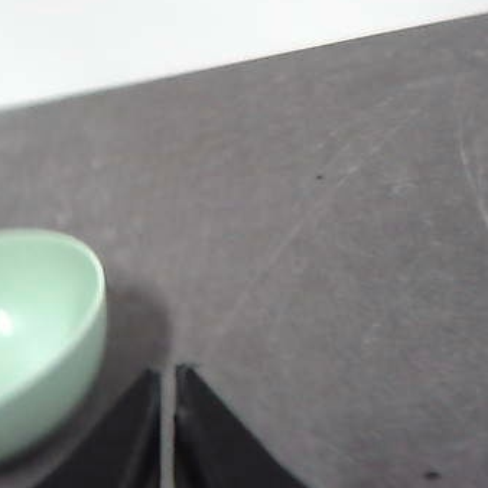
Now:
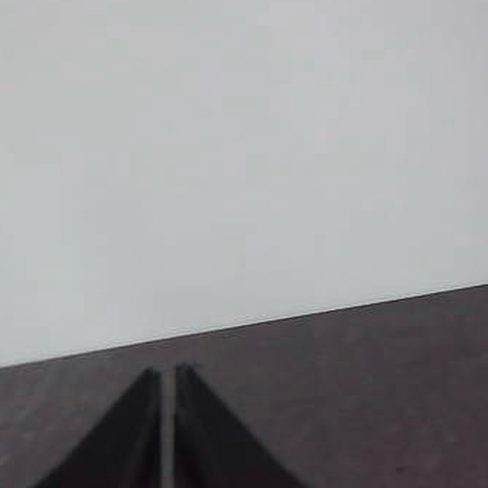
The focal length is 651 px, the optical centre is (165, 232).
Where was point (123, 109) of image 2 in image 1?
out of view
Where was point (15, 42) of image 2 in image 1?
out of view
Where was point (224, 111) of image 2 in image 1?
out of view
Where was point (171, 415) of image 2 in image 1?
on the gripper
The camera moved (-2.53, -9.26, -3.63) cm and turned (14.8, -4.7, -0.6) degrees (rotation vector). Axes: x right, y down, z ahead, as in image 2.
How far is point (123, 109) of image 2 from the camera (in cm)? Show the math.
In image 1: out of view, so can't triangulate
Depth ≈ 70.1 cm
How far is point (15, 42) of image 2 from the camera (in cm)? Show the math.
In image 1: out of view, so can't triangulate
Depth ≈ 68.9 cm
